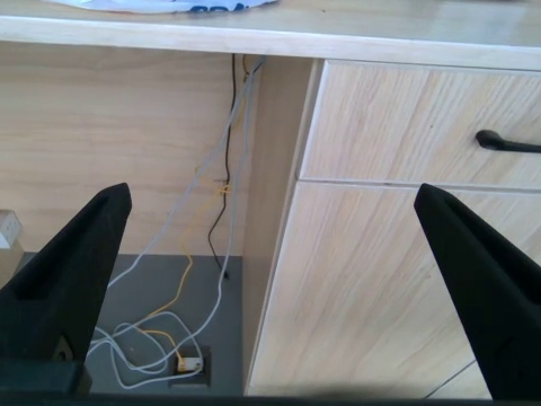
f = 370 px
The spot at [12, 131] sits 91.1 cm from the camera.
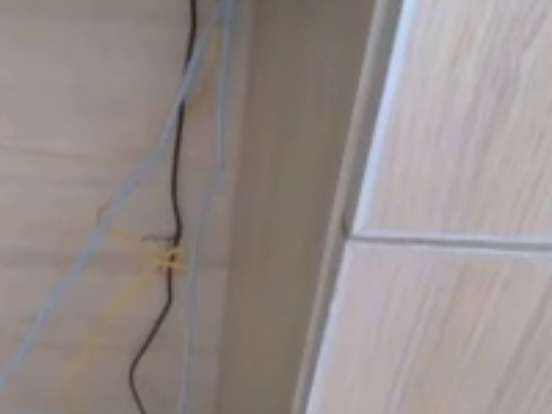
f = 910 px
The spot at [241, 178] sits 90.9 cm from the camera.
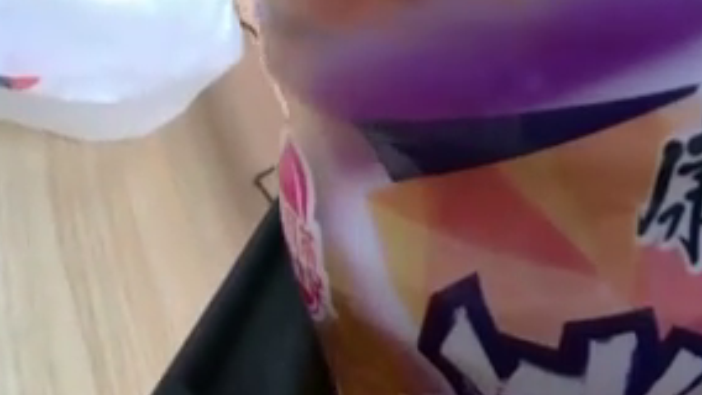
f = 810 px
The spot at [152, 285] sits 34.7 cm from the camera.
